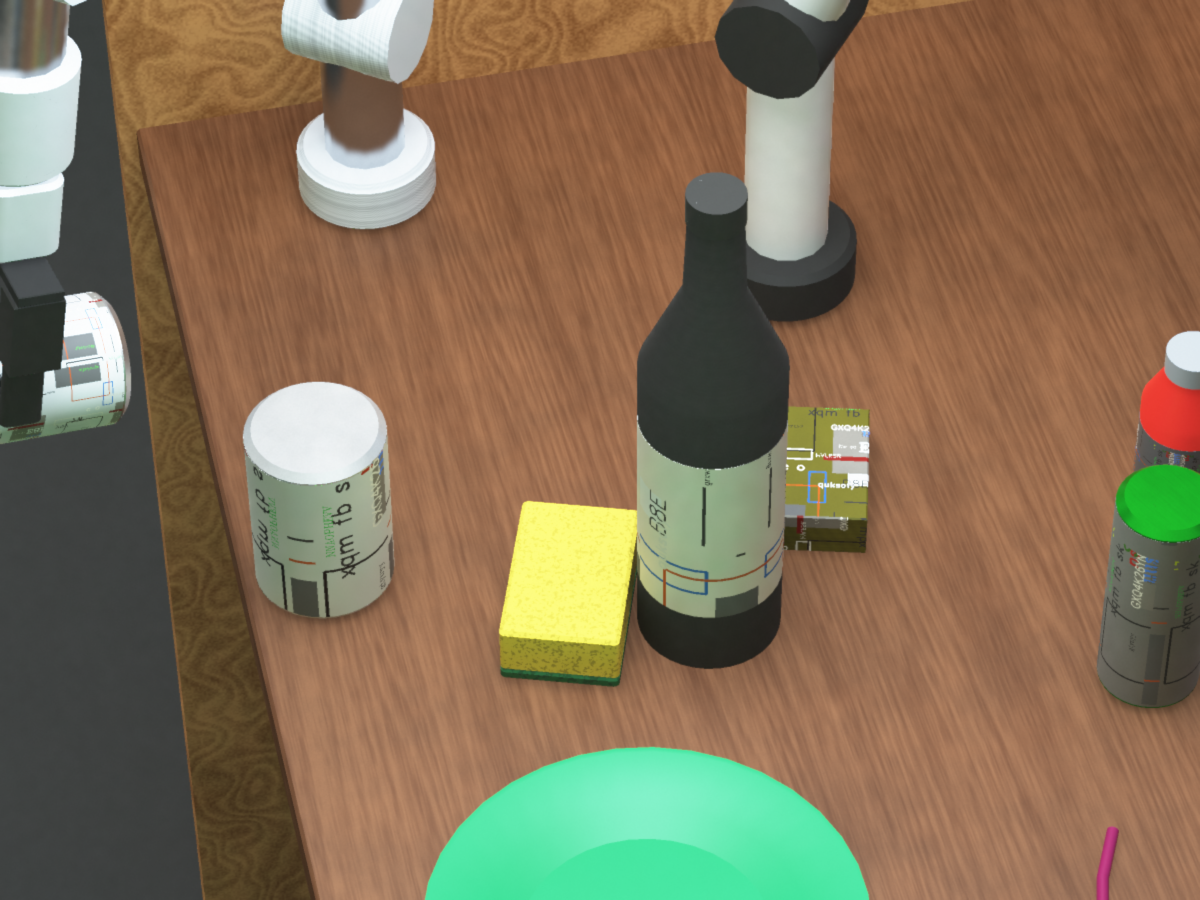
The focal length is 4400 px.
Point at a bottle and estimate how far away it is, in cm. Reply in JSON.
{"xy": [711, 450], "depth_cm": 218.0}
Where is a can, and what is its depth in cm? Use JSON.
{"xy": [319, 499], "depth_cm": 225.3}
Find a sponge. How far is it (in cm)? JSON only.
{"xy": [569, 594], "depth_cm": 228.6}
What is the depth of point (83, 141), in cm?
375.6
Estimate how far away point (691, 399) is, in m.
2.16
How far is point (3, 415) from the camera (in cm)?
211.2
